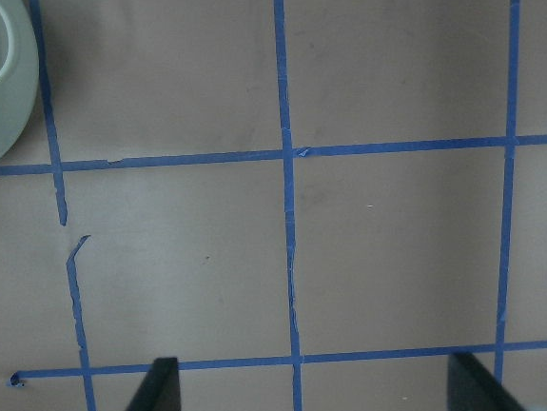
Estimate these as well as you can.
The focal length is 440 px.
Please determine how far apart the spot at pixel column 438, row 351 and the spot at pixel column 40, row 107 are. Report lengths in m.
0.51 m
How far is the spot at pixel column 455, row 264 from me, looking through this camera? Report lengths in m.
0.49 m
Looking at this photo, what's the depth of the spot at pixel column 136, row 278? Report lengths in m.
0.49 m
For this image, determine the depth of the spot at pixel column 438, row 351. Report lengths in m.
0.52 m
I'd like the distance from the camera to the spot at pixel column 90, row 364. Report lengths in m.
0.51 m
Depth to the spot at pixel column 206, row 112, please. Report lengths in m.
0.46 m
